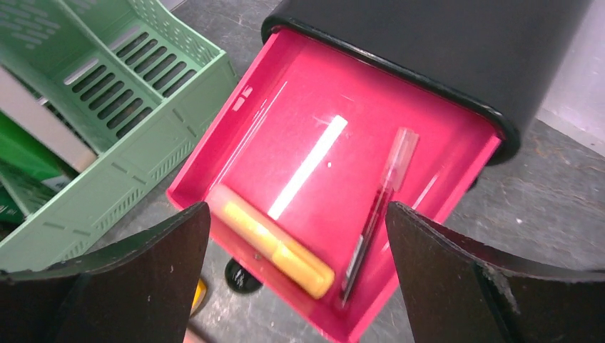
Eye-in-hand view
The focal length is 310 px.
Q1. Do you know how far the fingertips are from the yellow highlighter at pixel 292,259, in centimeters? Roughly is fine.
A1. 8 centimeters.

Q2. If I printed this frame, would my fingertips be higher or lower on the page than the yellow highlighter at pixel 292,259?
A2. Higher.

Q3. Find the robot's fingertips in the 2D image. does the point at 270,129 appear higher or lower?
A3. Higher.

